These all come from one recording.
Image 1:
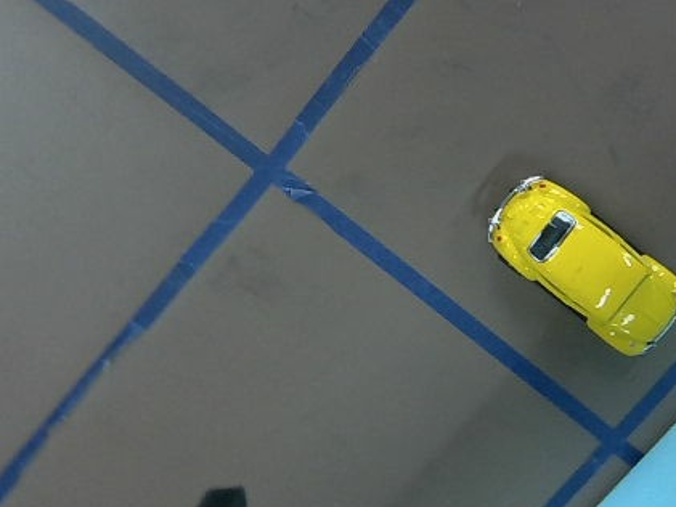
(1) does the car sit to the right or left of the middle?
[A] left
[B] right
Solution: [B] right
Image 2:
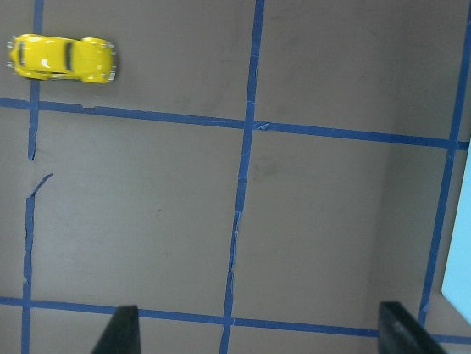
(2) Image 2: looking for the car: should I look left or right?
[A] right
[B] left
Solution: [B] left
